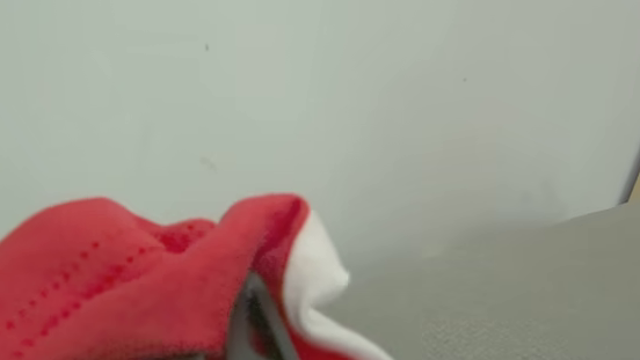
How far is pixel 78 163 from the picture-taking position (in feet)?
2.193

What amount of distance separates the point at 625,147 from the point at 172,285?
1.884m

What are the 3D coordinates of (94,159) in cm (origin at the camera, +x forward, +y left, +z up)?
(68.2, 28.3, 2.9)

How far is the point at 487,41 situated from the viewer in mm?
1161

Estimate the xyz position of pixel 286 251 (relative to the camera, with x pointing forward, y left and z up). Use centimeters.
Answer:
(10.4, 0.6, -1.3)

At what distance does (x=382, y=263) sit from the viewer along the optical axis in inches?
45.49

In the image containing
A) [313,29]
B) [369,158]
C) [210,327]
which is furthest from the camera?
[369,158]

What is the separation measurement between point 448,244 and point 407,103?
0.386 m

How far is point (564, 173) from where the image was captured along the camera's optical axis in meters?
1.558

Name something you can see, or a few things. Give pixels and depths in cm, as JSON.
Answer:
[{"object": "grey seat", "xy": [559, 311], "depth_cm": 69.7}]

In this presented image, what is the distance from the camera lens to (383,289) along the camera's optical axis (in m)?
0.722

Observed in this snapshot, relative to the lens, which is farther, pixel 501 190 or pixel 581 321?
pixel 501 190

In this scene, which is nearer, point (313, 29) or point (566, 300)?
point (566, 300)

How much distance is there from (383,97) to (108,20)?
19.98 inches

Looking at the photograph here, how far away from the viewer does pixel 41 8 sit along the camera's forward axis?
592mm

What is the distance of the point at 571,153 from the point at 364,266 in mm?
707

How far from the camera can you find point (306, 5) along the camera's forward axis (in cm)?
84.3

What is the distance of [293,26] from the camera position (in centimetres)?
84.0
